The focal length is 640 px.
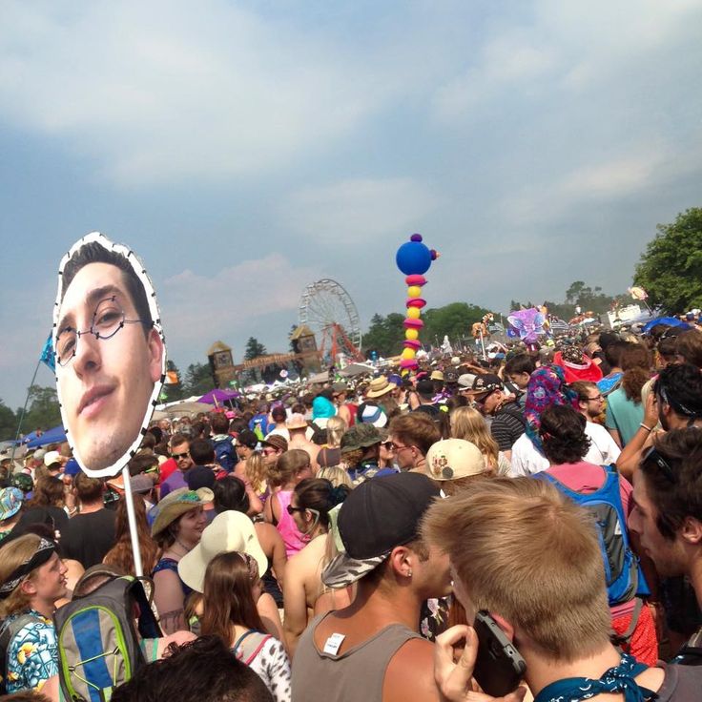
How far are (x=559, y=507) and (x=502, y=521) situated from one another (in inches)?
5.9

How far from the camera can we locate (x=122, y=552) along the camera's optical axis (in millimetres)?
4586

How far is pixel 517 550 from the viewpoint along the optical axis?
142 cm

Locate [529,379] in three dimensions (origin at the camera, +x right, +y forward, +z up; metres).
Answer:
(1.68, 5.97, -0.26)

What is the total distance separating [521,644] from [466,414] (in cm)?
347

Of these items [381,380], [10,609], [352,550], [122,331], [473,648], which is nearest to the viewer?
[473,648]

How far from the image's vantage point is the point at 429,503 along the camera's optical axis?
2.01m

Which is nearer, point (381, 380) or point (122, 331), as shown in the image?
point (122, 331)

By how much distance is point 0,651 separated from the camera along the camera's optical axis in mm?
2939

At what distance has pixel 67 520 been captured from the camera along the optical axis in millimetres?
5828

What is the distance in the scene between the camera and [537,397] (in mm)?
5316

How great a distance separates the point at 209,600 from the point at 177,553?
4.27 feet

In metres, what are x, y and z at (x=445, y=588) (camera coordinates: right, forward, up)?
(0.30, 1.99, -0.74)

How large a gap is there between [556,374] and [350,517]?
4.07 m

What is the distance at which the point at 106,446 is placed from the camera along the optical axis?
13.6 feet

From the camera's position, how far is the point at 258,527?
4.46m

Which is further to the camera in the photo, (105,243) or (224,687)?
(105,243)

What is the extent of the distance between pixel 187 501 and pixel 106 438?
67 cm

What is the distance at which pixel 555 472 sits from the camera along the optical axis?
11.3ft

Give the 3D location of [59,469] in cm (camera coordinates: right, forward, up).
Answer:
(-496, 1084, -202)

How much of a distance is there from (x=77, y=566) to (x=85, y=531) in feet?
1.95

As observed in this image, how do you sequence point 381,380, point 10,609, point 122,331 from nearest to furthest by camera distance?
1. point 10,609
2. point 122,331
3. point 381,380

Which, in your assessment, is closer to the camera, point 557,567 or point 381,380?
point 557,567
